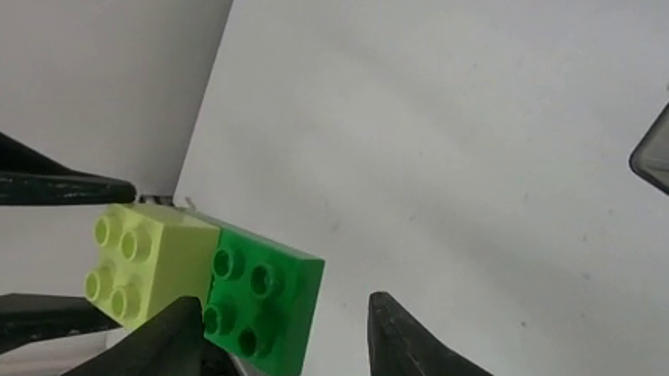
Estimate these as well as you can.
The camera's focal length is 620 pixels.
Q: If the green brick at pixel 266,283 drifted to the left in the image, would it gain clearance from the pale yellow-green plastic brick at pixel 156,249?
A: no
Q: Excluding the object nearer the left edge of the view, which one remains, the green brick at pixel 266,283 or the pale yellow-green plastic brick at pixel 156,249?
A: the green brick
